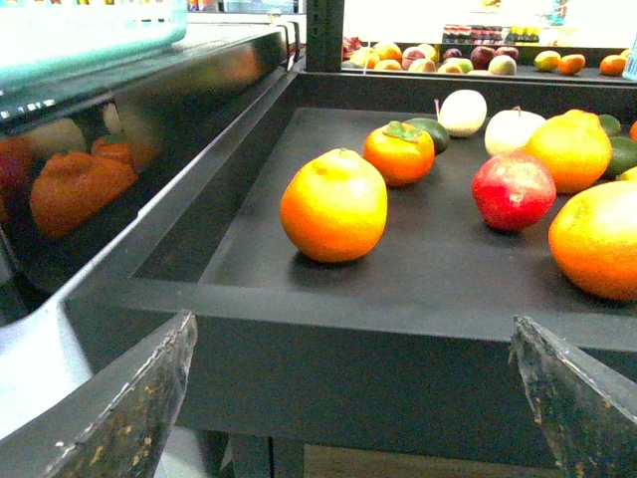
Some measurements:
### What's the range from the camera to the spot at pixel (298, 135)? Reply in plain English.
The depth is 674mm.

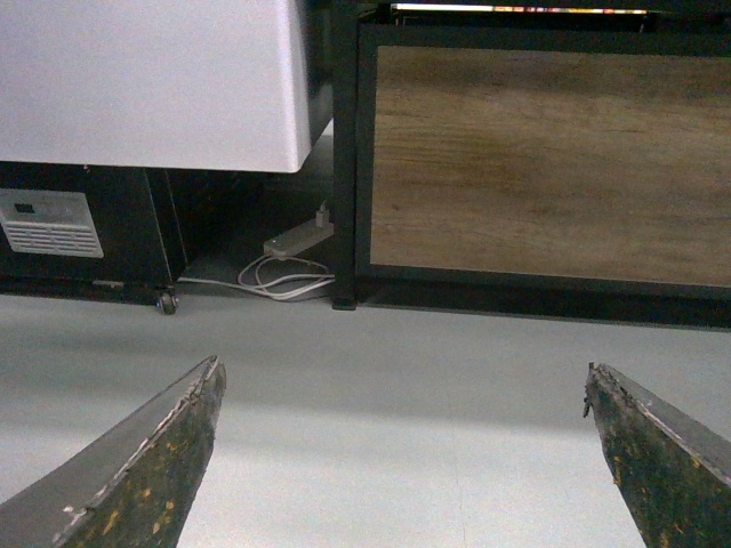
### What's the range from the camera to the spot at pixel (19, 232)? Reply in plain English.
The depth is 938mm.

